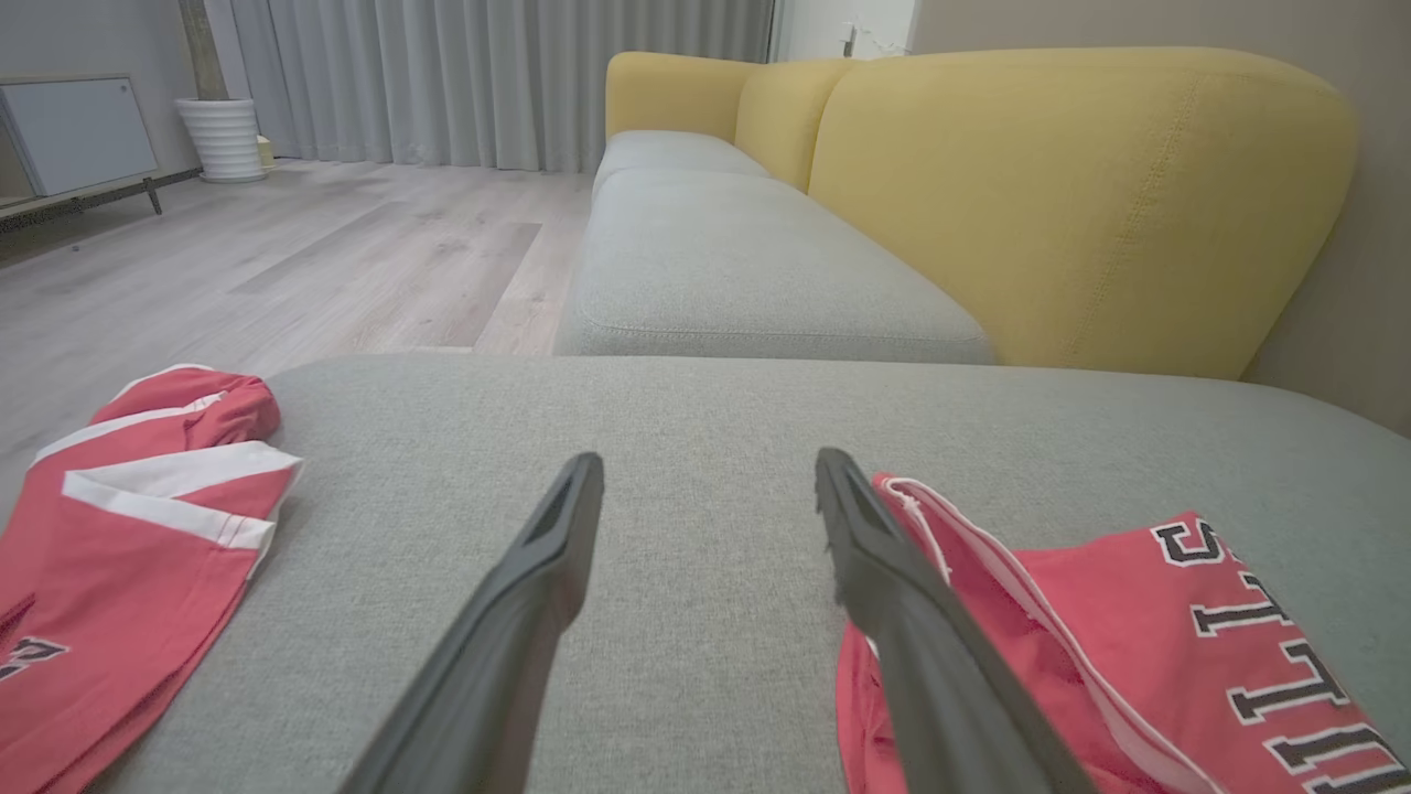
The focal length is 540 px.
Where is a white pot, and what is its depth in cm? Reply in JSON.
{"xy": [217, 119], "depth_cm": 243.7}
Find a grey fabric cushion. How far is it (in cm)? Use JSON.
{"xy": [728, 271], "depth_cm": 71.2}
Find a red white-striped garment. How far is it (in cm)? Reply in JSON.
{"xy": [135, 542], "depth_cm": 21.6}
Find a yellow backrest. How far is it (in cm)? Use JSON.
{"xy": [1105, 185], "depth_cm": 59.1}
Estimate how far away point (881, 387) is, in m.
0.436
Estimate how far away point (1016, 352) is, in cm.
72.3
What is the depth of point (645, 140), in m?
2.134
